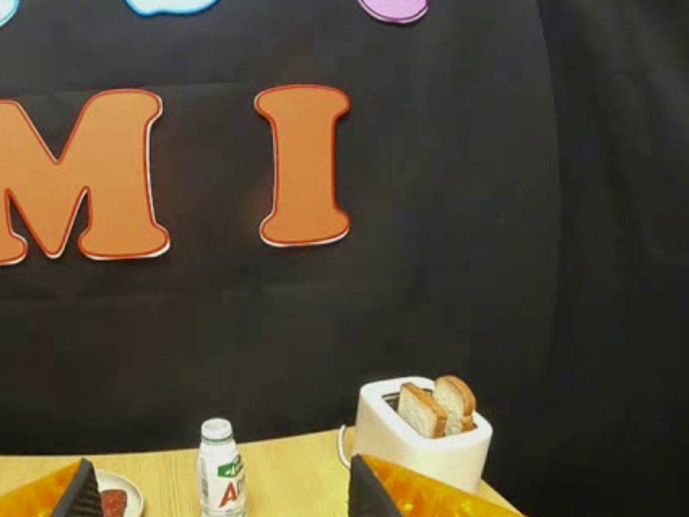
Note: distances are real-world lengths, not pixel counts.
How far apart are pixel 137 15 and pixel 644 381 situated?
46.78 inches

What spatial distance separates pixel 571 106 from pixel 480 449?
79.0 cm

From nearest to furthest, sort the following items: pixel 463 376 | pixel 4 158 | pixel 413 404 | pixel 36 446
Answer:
pixel 413 404, pixel 4 158, pixel 36 446, pixel 463 376

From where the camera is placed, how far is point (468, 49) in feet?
3.080

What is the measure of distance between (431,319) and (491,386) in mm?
252

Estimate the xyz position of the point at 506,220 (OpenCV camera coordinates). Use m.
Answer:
(0.338, -0.084, 1.029)

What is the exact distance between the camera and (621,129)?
87.4 cm

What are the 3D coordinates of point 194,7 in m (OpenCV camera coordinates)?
(-0.234, -0.490, 0.758)

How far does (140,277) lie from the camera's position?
81.6cm

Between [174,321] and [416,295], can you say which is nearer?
[174,321]

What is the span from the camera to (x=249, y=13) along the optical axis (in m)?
0.791

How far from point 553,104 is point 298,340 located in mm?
775

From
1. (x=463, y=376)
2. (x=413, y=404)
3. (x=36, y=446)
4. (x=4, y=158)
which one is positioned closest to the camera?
(x=413, y=404)

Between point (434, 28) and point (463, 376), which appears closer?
point (434, 28)

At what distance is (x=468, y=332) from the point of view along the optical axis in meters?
1.049

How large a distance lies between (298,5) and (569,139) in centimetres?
62.2

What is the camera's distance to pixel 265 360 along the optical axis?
3.019 ft

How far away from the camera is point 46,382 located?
79.4 centimetres

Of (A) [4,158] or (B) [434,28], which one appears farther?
(B) [434,28]

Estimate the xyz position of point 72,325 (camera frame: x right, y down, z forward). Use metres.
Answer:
(-0.462, 0.139, 0.791)

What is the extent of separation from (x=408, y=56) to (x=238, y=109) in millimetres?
351

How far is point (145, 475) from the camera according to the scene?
2.323ft

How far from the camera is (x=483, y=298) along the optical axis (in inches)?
41.11
